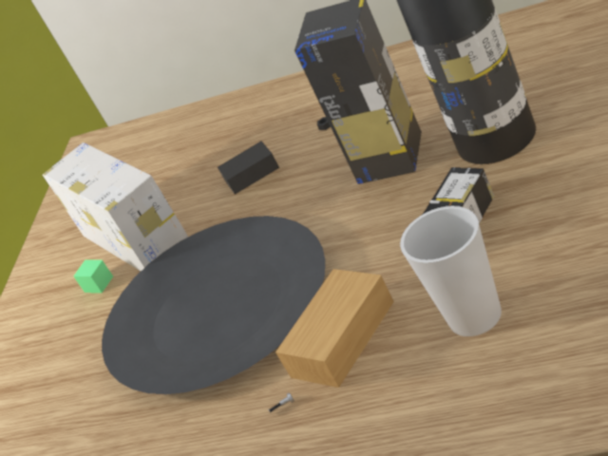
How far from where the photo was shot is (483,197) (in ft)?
3.95

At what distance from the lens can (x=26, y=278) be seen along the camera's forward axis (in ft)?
4.79

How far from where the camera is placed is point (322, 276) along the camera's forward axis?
3.966ft

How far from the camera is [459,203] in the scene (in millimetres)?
1173

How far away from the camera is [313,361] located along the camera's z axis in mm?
1095

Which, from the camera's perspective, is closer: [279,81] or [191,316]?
[191,316]

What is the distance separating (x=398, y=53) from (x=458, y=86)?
1.029 ft

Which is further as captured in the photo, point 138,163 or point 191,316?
point 138,163

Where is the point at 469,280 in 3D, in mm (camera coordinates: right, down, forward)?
(143, 45, 1041)

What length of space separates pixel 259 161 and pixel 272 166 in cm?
1.8

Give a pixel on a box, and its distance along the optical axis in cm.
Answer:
(115, 205), 130.5 cm

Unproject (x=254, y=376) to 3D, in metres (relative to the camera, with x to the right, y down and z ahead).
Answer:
(-0.048, 0.143, 1.163)

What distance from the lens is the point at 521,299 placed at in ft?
3.60

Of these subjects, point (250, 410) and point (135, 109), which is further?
point (135, 109)

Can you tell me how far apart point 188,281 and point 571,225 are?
42.0 centimetres

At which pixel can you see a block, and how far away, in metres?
(335,327), 1.113 metres

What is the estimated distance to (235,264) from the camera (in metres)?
1.31

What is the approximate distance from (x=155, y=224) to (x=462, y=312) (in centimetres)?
42.0

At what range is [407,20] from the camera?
1190 mm
